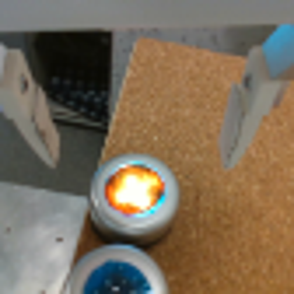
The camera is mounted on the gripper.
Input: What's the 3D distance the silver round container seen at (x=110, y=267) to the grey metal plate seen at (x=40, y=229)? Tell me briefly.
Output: Roughly 55.9cm in a straight line.
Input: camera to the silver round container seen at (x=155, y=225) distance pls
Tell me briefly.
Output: I'd estimate 26.2cm.
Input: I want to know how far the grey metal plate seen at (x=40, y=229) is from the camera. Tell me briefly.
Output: About 74.6cm from the camera.
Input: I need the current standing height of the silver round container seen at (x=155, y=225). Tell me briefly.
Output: It's 4.0cm tall.
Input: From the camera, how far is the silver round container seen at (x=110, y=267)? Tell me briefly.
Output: It's about 23.1cm away.
